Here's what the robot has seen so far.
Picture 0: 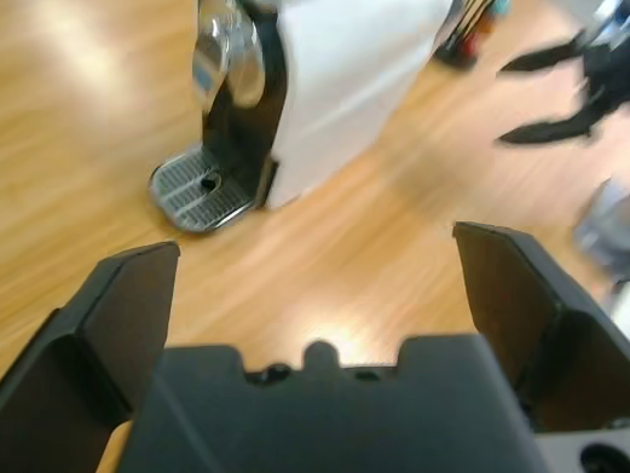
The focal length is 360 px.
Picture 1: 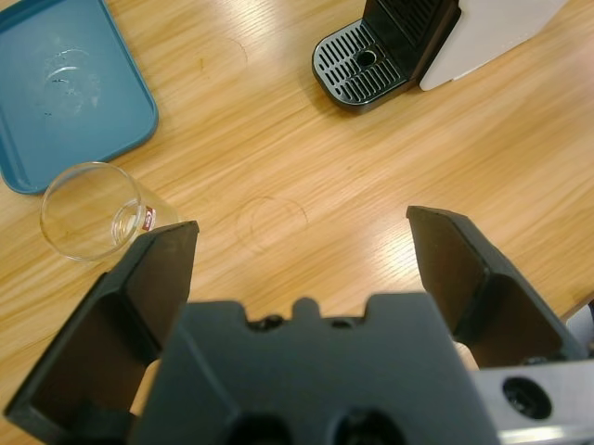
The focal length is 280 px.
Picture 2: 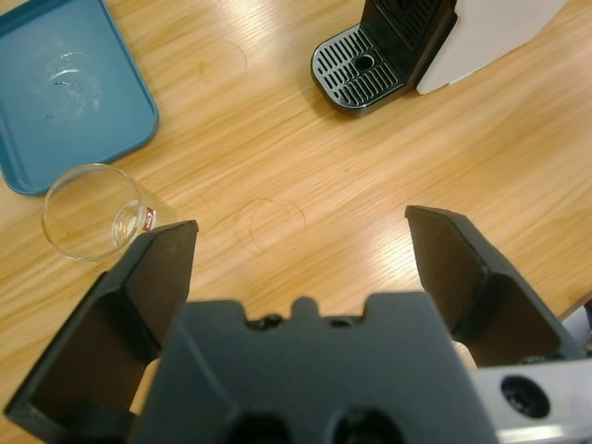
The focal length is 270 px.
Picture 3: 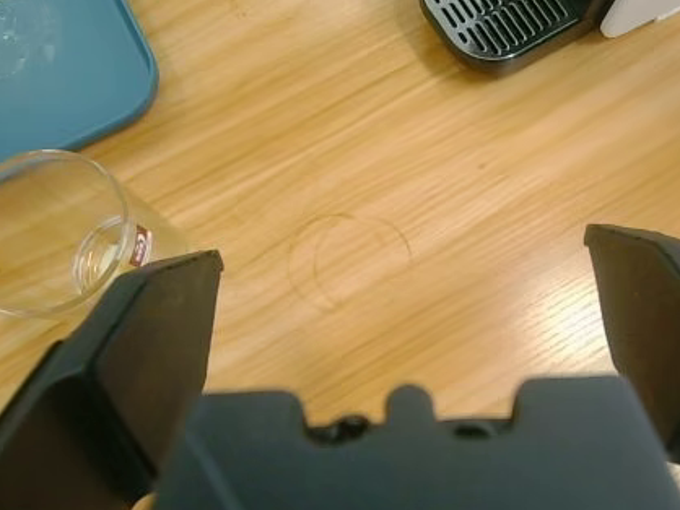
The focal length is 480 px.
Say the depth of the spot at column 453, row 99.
Approx. 30.8cm.
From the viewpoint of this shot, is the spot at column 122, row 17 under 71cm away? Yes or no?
Yes.
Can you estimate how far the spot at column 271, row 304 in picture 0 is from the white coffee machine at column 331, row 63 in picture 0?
Approx. 22.3cm.
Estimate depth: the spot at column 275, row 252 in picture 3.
Approx. 29.7cm.
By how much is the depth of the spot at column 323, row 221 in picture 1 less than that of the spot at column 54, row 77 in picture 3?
5.0cm.
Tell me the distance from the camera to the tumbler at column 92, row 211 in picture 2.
Approx. 28.2cm.
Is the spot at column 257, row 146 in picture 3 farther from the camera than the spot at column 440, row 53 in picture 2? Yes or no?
Yes.
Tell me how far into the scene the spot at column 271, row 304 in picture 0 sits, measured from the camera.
Approx. 36.5cm.
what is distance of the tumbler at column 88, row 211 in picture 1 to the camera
Approx. 28.0cm.
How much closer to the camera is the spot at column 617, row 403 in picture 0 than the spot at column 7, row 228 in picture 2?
21.4cm.
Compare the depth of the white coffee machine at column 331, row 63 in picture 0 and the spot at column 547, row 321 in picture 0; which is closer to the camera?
The spot at column 547, row 321 in picture 0.
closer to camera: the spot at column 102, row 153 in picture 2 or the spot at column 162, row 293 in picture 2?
The spot at column 162, row 293 in picture 2.
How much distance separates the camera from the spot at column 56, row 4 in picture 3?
Approx. 34.8cm.
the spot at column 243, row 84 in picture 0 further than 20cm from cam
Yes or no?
Yes.
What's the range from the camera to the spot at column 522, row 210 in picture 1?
Approx. 29.0cm.
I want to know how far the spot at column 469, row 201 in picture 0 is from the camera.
Approx. 51.3cm.
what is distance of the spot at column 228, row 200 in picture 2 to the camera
Approx. 28.8cm.
